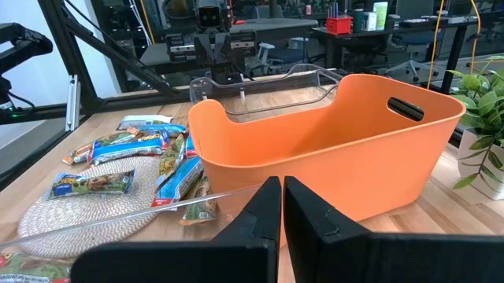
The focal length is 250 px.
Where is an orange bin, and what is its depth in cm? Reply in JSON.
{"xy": [361, 152], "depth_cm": 21.7}
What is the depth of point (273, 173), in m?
0.200
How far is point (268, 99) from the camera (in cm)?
70.3
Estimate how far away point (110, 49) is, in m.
0.673
